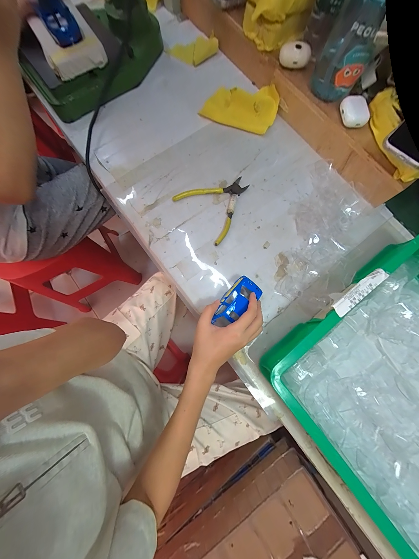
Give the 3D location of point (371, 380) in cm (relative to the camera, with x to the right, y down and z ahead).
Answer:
(26.5, 16.4, 30.5)

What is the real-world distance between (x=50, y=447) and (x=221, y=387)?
0.411 meters

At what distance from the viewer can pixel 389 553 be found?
0.919 feet

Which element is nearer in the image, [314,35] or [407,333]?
[407,333]

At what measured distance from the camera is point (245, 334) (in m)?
0.276

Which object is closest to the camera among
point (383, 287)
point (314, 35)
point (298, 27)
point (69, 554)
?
point (69, 554)

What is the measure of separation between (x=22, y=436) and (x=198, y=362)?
19.6cm

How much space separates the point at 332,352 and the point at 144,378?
16.41 inches

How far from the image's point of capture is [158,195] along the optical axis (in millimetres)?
384

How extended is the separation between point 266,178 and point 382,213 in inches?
9.82

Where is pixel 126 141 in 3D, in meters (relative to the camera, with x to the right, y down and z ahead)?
(-0.179, -0.296, 0.401)

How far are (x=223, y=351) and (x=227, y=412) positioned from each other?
12.92 inches

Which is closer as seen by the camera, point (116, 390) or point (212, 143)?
point (116, 390)

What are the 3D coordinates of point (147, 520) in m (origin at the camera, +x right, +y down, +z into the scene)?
(-0.081, 0.314, 0.243)

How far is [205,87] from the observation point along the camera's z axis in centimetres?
51.4

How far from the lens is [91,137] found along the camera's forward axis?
1.331ft

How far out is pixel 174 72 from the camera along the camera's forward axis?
475mm

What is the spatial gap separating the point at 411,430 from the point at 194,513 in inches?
21.39

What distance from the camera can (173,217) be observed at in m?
0.374

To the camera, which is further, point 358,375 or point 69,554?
point 358,375

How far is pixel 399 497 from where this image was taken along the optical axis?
273 millimetres

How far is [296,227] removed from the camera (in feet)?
1.246

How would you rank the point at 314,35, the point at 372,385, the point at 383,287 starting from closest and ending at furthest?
the point at 372,385 < the point at 383,287 < the point at 314,35
